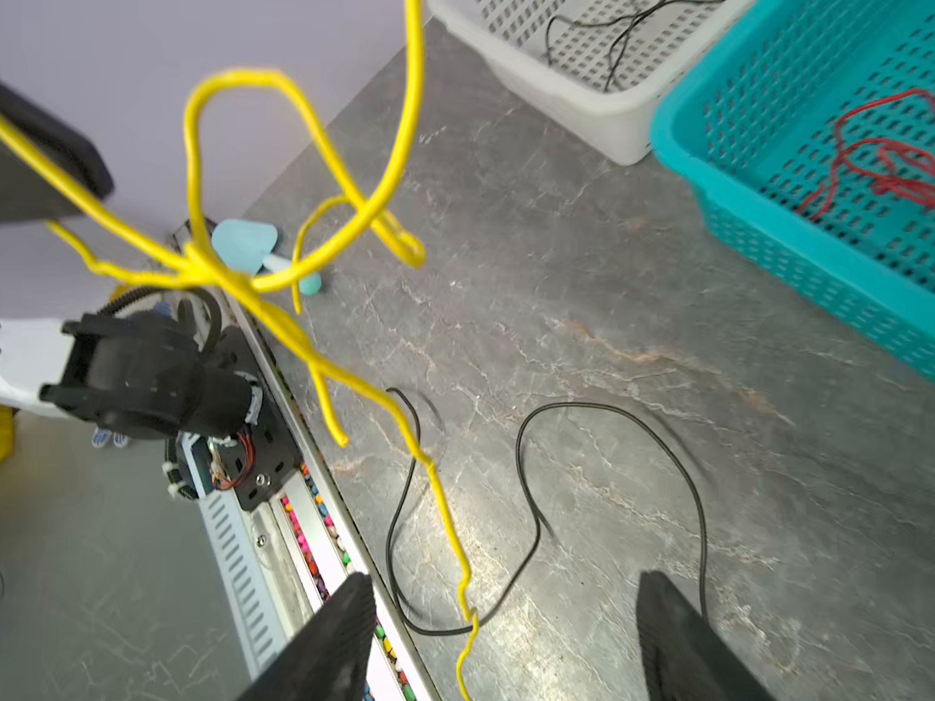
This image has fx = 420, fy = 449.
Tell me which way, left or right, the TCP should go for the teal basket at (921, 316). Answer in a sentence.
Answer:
In the photo, the teal basket at (921, 316) is found to the right of the gripper.
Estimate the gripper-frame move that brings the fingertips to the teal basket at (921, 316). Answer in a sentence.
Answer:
Shift 0.184 m to the right, 0.021 m up and 0.106 m forward.
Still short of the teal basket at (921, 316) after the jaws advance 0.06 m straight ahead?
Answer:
yes
